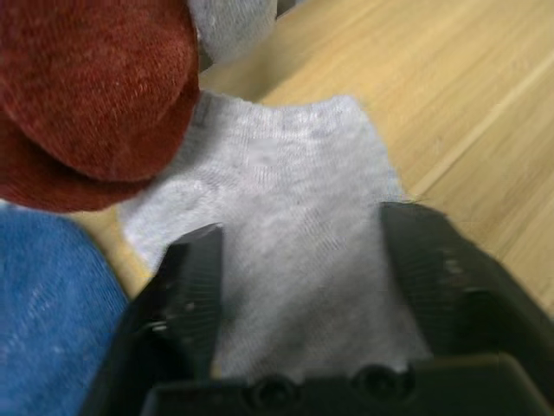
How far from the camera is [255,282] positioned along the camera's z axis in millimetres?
100

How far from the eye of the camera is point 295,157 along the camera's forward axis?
0.118 metres

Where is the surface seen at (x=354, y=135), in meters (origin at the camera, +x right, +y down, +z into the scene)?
(0.029, -0.027, 0.129)

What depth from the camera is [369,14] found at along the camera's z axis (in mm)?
187

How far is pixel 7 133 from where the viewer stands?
0.072 meters

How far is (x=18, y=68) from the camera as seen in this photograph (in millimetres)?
67

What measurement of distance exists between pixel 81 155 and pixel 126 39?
30mm

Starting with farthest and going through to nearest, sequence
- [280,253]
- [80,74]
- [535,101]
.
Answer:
1. [535,101]
2. [280,253]
3. [80,74]

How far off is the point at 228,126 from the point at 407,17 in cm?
12.7

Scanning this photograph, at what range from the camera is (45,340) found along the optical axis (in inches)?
4.05

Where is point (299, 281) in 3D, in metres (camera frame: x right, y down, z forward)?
(0.006, 0.021, 0.099)

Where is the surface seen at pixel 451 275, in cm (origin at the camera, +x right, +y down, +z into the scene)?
(3.6, 1.4, 7.1)

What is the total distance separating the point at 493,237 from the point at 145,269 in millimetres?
124

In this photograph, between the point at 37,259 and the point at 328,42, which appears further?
the point at 328,42

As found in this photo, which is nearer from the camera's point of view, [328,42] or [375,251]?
[375,251]

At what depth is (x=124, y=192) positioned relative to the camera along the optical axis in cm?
10.8

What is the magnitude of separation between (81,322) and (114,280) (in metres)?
0.016

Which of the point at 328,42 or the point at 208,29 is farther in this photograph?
the point at 328,42

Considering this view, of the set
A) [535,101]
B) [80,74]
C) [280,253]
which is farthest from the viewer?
[535,101]

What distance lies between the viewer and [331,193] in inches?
4.54

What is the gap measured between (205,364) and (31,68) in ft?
0.235

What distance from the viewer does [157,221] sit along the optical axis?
11.6 cm

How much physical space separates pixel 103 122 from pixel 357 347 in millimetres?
86
